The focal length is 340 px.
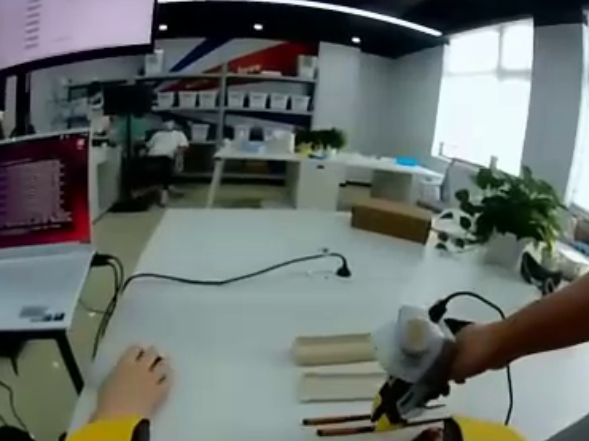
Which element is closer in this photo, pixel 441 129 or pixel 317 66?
pixel 441 129

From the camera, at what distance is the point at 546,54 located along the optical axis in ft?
7.28

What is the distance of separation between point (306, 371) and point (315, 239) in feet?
2.02

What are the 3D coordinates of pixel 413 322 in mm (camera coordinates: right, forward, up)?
(112, 292, -94)

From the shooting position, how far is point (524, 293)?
830 millimetres

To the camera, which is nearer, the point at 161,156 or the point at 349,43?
the point at 161,156

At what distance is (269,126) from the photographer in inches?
223.29

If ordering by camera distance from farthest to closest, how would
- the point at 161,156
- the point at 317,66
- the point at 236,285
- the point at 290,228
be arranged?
the point at 317,66 > the point at 161,156 > the point at 290,228 > the point at 236,285

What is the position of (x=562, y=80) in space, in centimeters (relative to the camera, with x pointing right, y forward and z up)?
(231.1, 207.9, 135.6)

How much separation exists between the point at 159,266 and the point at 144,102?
3.71 meters

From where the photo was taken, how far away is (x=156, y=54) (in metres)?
5.33

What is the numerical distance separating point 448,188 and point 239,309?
3124 millimetres

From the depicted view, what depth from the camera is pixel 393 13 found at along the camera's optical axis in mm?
4196

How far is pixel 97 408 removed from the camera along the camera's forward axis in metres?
0.32

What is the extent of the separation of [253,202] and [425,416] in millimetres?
3901

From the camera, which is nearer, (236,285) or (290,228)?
(236,285)

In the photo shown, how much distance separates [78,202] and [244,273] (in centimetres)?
43.3

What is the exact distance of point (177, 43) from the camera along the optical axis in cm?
546.2

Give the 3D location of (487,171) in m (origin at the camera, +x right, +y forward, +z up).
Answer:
(0.687, 1.061, 0.199)

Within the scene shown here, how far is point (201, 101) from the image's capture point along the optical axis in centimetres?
545.0

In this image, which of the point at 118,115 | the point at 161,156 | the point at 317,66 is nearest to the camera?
the point at 118,115

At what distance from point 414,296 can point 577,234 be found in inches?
68.05

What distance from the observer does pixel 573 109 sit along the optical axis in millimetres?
1992
